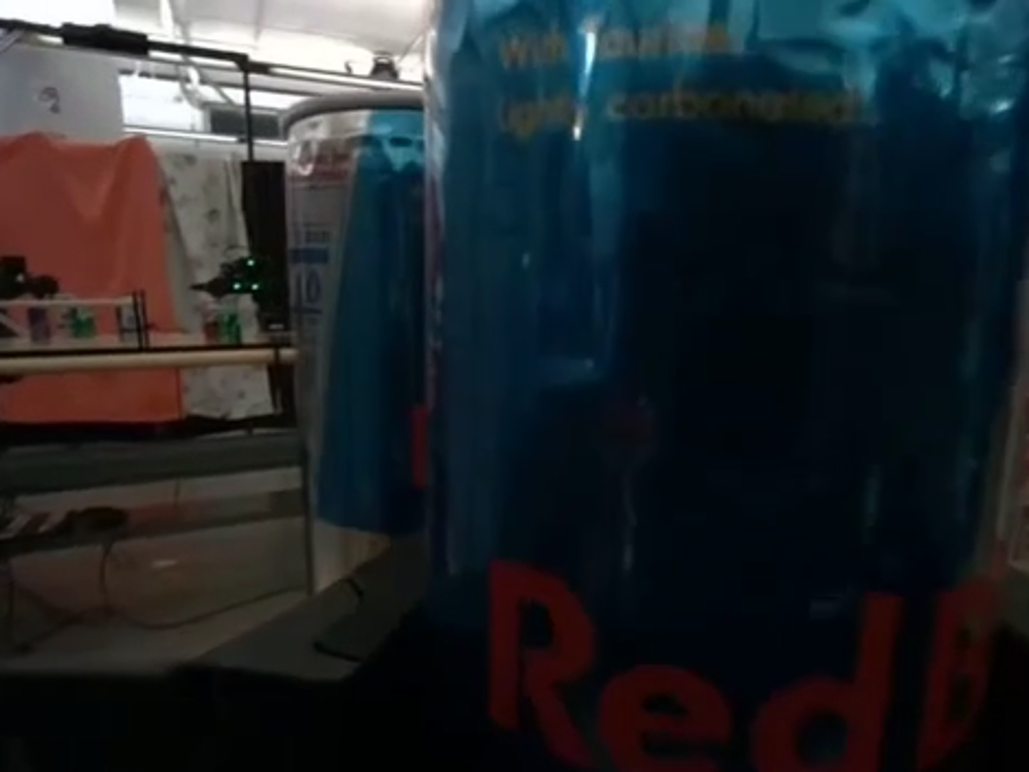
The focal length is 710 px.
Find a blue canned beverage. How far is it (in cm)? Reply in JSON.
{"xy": [740, 178], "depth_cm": 5.4}
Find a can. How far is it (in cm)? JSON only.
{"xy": [354, 165], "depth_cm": 11.4}
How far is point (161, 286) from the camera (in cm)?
361.2
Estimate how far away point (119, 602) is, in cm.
228.6
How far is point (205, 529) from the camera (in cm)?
257.3
